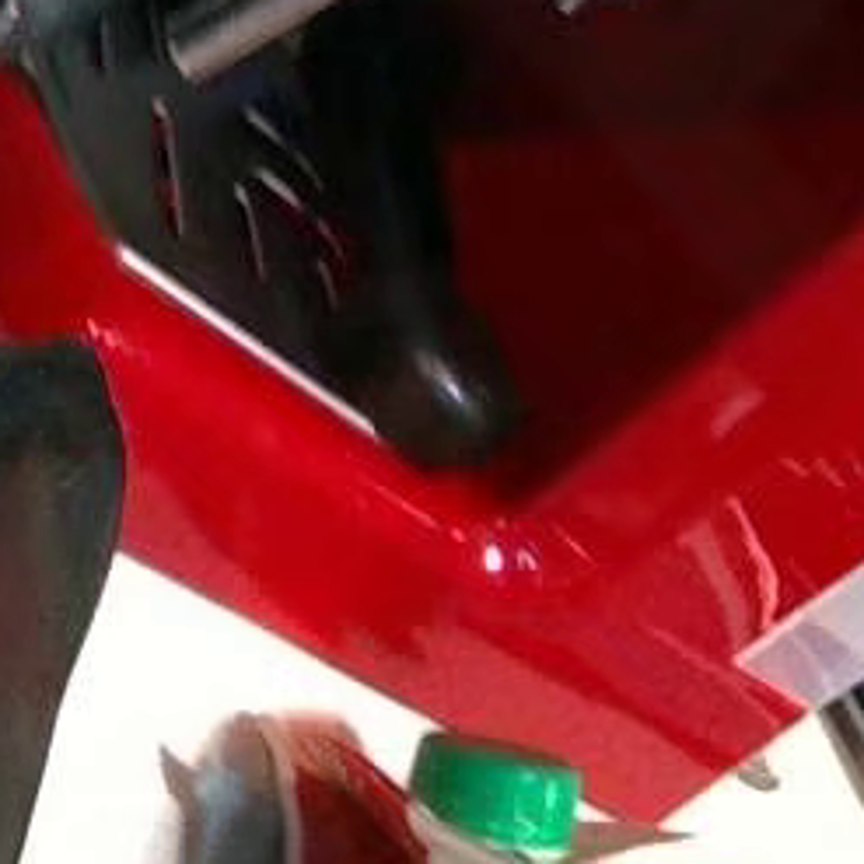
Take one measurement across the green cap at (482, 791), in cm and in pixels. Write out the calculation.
Actual size ≈ 3.1 cm
Opposite edges: (410, 776), (574, 812)
Apparent size = sqrt((574 - 410)^2 + (812 - 776)^2) = 168 px
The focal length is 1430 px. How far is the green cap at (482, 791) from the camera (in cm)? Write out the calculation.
Distance = focal length * actual size / apparent size = 1430 * 3.1 / 168 = 26.4 cm
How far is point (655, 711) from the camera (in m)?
0.337
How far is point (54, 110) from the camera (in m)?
0.266
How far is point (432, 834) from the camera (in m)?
0.230
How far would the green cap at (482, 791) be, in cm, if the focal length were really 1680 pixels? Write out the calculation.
Distance = focal length * actual size / apparent size = 1680 * 3.1 / 168 = 31.0 cm
